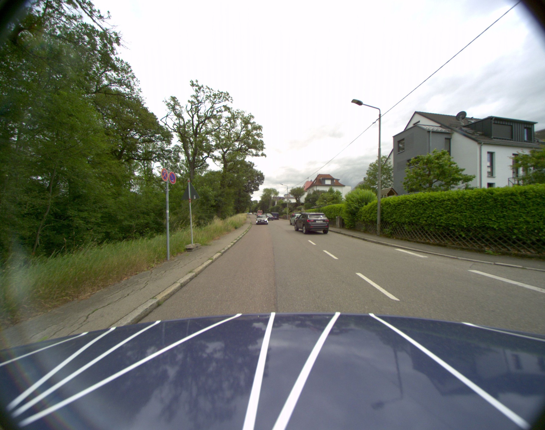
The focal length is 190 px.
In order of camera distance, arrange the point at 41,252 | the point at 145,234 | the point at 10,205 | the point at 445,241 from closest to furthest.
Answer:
1. the point at 10,205
2. the point at 445,241
3. the point at 41,252
4. the point at 145,234

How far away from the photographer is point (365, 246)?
9.52 m

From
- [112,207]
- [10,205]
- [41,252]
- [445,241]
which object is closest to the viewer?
[10,205]

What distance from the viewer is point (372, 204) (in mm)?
13010

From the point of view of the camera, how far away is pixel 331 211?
20527 millimetres

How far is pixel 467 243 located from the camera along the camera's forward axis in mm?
7399

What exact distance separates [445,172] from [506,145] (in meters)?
14.6

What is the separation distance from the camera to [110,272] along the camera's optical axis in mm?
4123

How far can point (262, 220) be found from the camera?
27.4 meters

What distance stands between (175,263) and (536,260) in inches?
458

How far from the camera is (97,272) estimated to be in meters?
3.87

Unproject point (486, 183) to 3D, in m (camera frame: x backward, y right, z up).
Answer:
(-17.47, 19.48, 3.04)

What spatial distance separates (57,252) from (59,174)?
4.46 m

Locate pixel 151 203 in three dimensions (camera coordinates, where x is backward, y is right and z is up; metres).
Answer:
(-20.26, -12.97, 1.47)

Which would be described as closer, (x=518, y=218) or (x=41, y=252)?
(x=518, y=218)

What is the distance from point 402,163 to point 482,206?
673 inches

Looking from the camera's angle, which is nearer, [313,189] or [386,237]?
[386,237]

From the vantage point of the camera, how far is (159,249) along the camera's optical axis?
6135 millimetres

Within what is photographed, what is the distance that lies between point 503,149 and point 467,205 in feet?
60.1

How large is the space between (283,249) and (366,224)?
25.5 ft

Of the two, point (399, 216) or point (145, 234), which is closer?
point (399, 216)

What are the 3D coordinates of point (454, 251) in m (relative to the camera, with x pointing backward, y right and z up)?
(-7.63, 7.21, -1.38)

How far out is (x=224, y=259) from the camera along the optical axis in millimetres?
7334
